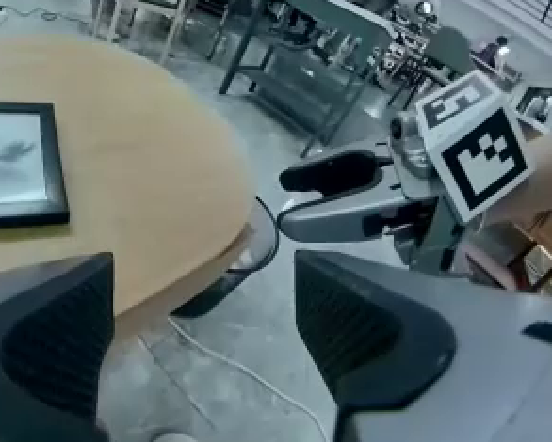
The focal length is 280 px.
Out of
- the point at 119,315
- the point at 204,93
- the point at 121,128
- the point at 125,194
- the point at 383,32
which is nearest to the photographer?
the point at 119,315

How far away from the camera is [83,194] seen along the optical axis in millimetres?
205

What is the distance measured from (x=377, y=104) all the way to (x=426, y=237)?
220.6 cm

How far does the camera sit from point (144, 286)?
0.195 meters

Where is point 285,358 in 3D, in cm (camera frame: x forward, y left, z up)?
(73.4, -3.2, -34.1)

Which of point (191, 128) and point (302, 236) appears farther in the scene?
point (191, 128)

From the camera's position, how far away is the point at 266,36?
4.701 ft

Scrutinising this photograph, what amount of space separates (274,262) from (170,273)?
71.5cm

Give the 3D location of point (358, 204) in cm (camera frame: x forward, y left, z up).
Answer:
(21.9, -6.2, 1.1)

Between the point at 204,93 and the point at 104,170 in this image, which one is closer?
the point at 104,170

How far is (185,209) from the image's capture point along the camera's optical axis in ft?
0.854

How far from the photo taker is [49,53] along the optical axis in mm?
285

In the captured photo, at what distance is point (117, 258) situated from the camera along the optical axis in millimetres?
194

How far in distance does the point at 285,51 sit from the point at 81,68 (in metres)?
1.388

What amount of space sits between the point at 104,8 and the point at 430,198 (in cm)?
181.5

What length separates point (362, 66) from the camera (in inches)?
46.94

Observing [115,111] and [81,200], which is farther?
[115,111]

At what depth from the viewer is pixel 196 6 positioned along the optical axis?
190.1 cm

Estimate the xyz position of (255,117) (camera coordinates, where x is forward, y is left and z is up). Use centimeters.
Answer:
(159.0, 10.7, 59.9)

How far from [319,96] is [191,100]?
151.7 cm

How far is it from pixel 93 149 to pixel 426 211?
0.298 metres

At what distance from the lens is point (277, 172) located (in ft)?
4.251

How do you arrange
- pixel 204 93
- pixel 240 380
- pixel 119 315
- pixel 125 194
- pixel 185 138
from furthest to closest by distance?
pixel 204 93 > pixel 240 380 > pixel 185 138 > pixel 125 194 > pixel 119 315
